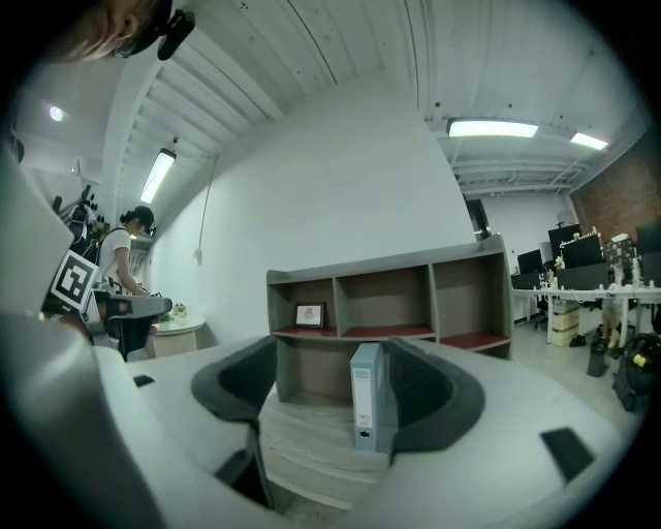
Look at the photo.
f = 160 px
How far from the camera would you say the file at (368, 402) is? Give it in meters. 0.310 m.
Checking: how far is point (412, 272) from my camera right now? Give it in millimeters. 540 mm.
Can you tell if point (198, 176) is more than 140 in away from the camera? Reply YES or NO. NO.
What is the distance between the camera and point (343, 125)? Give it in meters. 0.765 m.
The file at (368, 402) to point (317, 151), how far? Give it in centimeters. 113.7 cm.
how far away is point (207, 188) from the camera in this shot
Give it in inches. 51.9 in.
